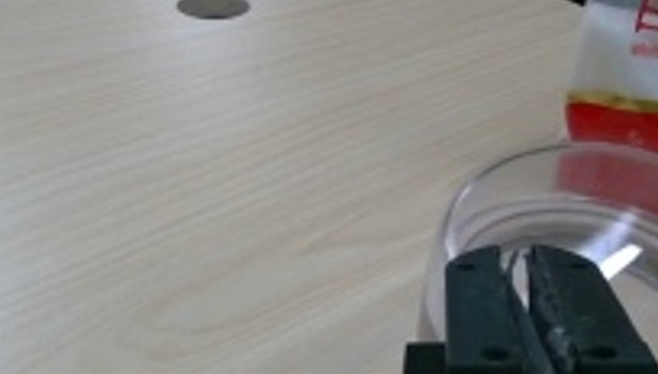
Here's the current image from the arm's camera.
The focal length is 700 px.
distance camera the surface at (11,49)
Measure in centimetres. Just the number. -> 45.6
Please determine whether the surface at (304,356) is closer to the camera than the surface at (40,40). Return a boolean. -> true
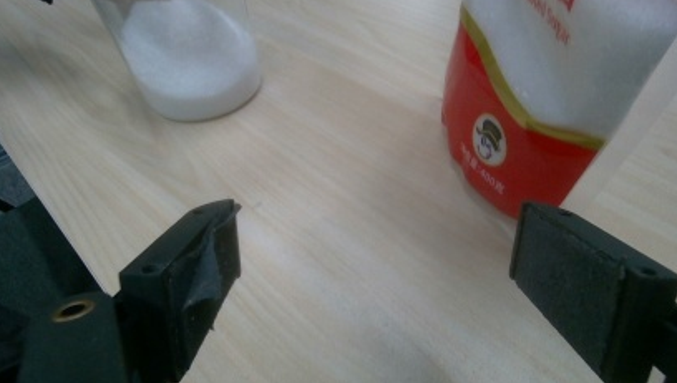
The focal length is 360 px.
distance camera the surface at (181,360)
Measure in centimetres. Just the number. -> 6.8
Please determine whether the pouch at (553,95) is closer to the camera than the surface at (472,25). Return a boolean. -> true
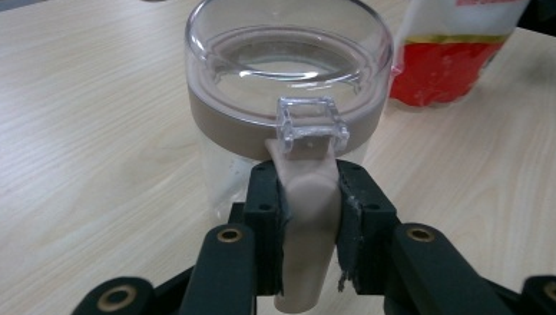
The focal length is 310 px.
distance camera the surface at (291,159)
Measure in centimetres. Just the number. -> 9.1
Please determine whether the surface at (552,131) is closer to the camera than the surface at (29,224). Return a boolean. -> false
